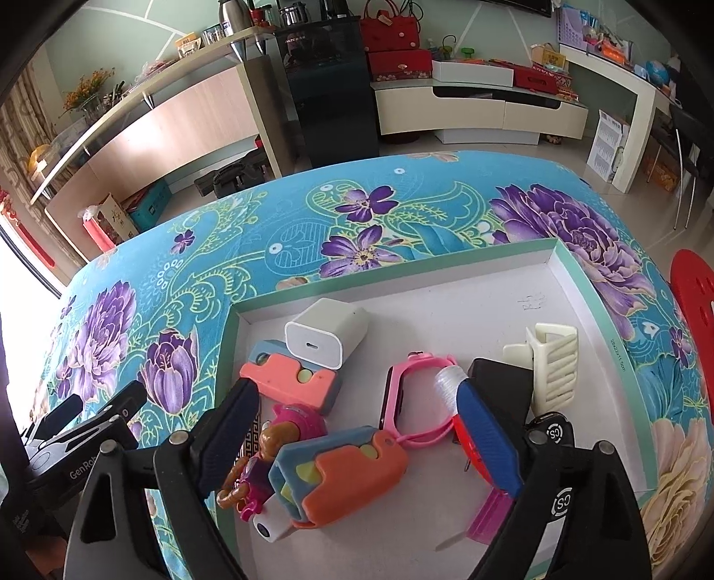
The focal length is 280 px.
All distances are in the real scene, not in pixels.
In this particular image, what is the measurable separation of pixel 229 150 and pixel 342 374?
1.608 m

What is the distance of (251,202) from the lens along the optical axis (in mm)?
326

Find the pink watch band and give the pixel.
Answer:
[415,396]

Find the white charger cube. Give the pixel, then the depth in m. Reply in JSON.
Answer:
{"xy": [326, 333], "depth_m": 0.162}

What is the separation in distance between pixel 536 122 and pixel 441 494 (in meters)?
1.671

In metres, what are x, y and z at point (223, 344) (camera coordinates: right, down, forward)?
(-0.101, 0.029, 0.192)

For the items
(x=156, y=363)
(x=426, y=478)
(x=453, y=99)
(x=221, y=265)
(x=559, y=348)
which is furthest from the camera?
(x=453, y=99)

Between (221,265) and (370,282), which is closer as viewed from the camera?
(370,282)

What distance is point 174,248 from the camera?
31.1 centimetres

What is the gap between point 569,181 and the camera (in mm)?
274

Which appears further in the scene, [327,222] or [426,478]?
[327,222]

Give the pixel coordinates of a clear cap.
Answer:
(450,383)

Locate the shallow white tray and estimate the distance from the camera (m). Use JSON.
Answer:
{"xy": [446, 276], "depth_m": 0.212}

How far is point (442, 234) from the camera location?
24.7 cm

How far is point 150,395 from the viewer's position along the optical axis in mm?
206

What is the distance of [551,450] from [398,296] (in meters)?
0.171

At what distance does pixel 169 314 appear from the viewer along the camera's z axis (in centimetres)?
25.4

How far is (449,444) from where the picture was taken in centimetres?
15.1

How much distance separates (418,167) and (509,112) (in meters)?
1.233

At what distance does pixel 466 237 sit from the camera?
0.240 m

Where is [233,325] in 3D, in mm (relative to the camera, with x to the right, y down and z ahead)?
(-100, 16, 208)

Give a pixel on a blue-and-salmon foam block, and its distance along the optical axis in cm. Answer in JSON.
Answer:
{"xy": [290, 379], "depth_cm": 17.4}
